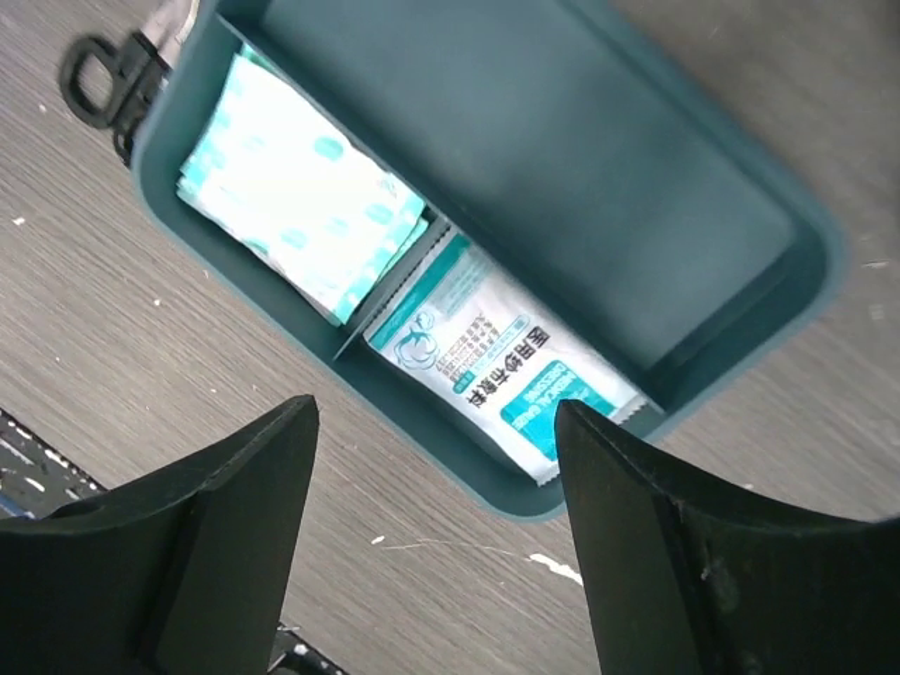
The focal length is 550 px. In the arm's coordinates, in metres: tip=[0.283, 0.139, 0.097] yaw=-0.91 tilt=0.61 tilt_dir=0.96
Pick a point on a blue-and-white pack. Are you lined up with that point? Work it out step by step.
Blue-and-white pack: at (460, 329)
Where the gripper would land if lowered straight down: (475, 336)
Gap right in the image ~ -0.006 m
Gap up in the image ~ 0.002 m
Image right, in the arm's axes = (cos(yaw), sin(yaw)) = (cos(-0.91), sin(-0.91)) = (0.614, -0.790)
Image up, in the arm's axes = (-sin(yaw), cos(yaw)) = (0.790, 0.614)
Move = gap right * image right + gap up * image up = -0.006 * (0.614, -0.790) + 0.002 * (0.790, 0.614) = (-0.002, 0.006) m
Target = tip + move = (0.283, 0.139) + (-0.002, 0.006) = (0.281, 0.145) m
Length of the move = sqrt((-0.002)**2 + 0.006**2) = 0.006 m
Lined up (within 0.02 m)? 0.006 < 0.02, so yes
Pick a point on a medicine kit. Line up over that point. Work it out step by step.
Medicine kit: at (605, 249)
Where the gripper would land if lowered straight down: (475, 336)
Gap right in the image ~ 0.048 m
Gap up in the image ~ 0.034 m
Image right, in the arm's axes = (cos(yaw), sin(yaw)) = (cos(-0.91), sin(-0.91)) = (0.614, -0.790)
Image up, in the arm's axes = (-sin(yaw), cos(yaw)) = (0.790, 0.614)
Move = gap right * image right + gap up * image up = 0.048 * (0.614, -0.790) + 0.034 * (0.790, 0.614) = (0.056, -0.017) m
Target = tip + move = (0.283, 0.139) + (0.056, -0.017) = (0.339, 0.122) m
Length of the move = sqrt(0.056**2 + (-0.017)**2) = 0.059 m
Lined up before moving (within 0.02 m)? 0.059 >= 0.02, so no
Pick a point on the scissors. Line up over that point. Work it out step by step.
Scissors: at (138, 63)
Where the gripper would land if lowered straight down: (475, 336)
Gap right in the image ~ -0.137 m
Gap up in the image ~ 0.105 m
Image right, in the arm's axes = (cos(yaw), sin(yaw)) = (cos(-0.91), sin(-0.91)) = (0.614, -0.790)
Image up, in the arm's axes = (-sin(yaw), cos(yaw)) = (0.790, 0.614)
Move = gap right * image right + gap up * image up = -0.137 * (0.614, -0.790) + 0.105 * (0.790, 0.614) = (-0.001, 0.173) m
Target = tip + move = (0.283, 0.139) + (-0.001, 0.173) = (0.282, 0.312) m
Length of the move = sqrt((-0.001)**2 + 0.173**2) = 0.173 m
Lined up before moving (within 0.02 m)? 0.173 >= 0.02, so no
